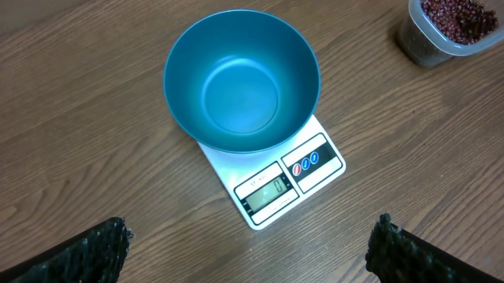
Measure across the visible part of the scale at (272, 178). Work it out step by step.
True span ≈ 15.2 cm
Opposite edges: (226, 189), (323, 128)
Span in pixels = sqrt((323 - 226)^2 + (189 - 128)^2) = 115 px
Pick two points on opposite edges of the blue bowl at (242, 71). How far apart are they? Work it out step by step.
True span ≈ 16.6 cm
Opposite edges: (164, 81), (320, 81)
Span in pixels = 320 - 164 = 156 px
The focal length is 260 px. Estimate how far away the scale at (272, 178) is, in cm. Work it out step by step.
Distance = focal length * true span / span in pixels = 260 * 15.2 / 115 = 34.4 cm
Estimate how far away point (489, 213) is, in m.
0.352
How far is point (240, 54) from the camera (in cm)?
34.1
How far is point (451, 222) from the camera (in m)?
0.346
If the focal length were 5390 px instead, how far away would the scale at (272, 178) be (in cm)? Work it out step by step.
Distance = focal length * true span / span in pixels = 5390 * 15.2 / 115 = 712.4 cm
